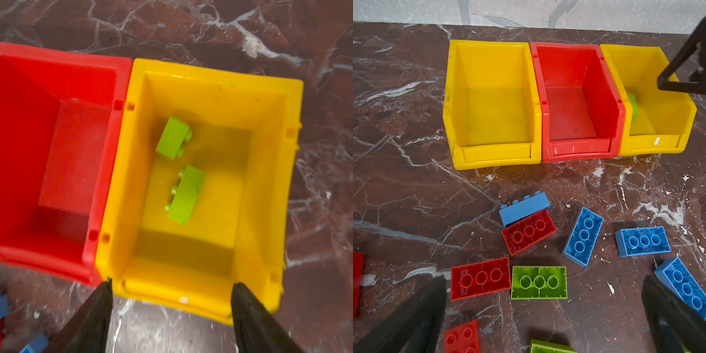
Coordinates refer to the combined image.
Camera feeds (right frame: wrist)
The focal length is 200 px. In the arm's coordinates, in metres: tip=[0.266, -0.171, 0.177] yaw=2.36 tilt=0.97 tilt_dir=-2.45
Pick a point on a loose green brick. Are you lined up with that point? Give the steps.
Loose green brick: at (539, 282)
Spot straight below the gripper: (523, 290)
Gap right in the picture ≈ 0.018 m
Gap up in the picture ≈ 0.007 m
Picture right, in the arm's axes = (cos(yaw), sin(yaw)) = (cos(2.36), sin(2.36)) = (-0.710, 0.704)
Picture up, in the arm's axes = (-sin(yaw), cos(yaw)) = (-0.704, -0.710)
Move = gap right · picture right + gap up · picture up = 0.018 · (-0.710, 0.704) + 0.007 · (-0.704, -0.710) = (-0.018, 0.008) m
Goal = tip + move = (0.266, -0.171) + (-0.018, 0.008) = (0.248, -0.163) m
Length of the move = √((-0.018)² + 0.008²) = 0.01970 m
Lined up (within 0.02 m)? 0.01970 < 0.02, so yes
